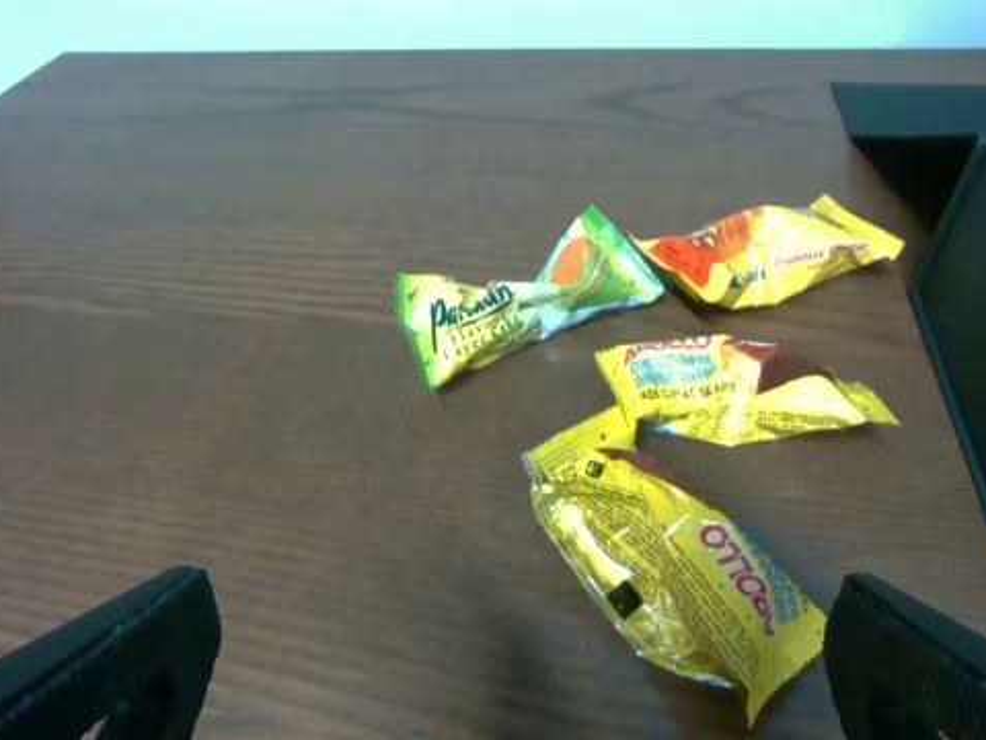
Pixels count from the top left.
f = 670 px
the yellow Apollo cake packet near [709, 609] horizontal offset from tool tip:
Right by 6 cm.
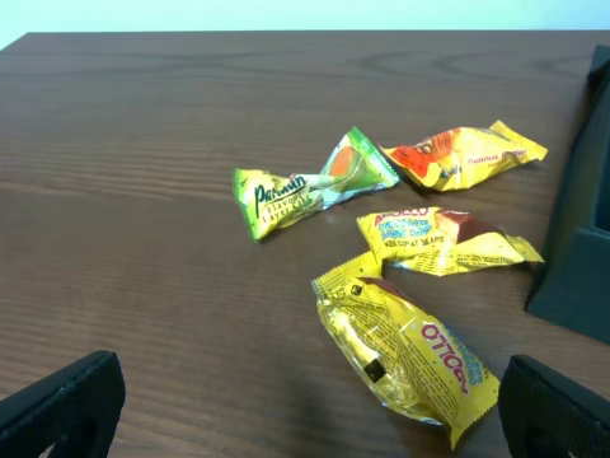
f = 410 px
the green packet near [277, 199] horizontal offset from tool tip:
Left by 2 cm.
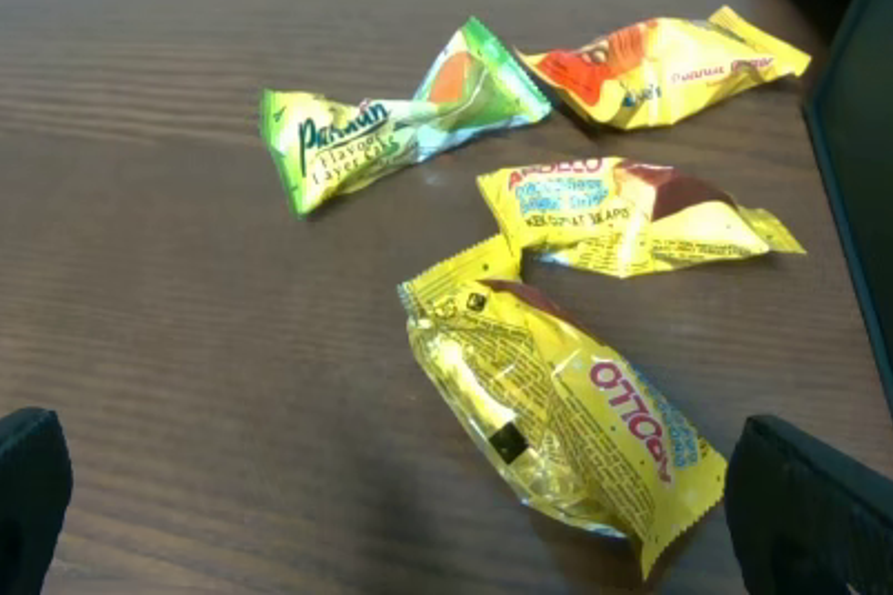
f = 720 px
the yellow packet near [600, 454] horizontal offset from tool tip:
Right by 6 cm.
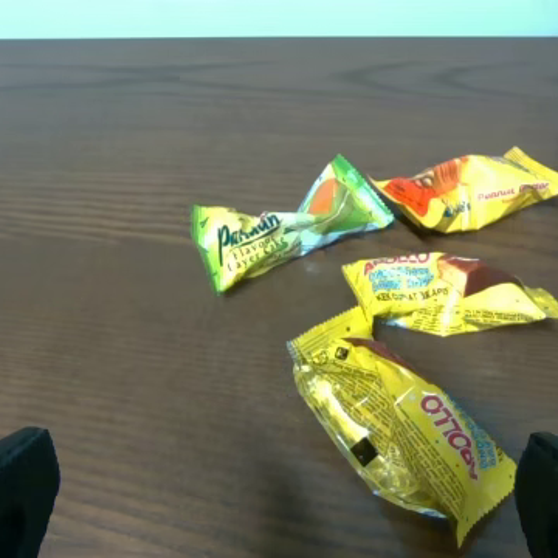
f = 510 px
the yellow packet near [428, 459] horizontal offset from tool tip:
Right by 6 cm.
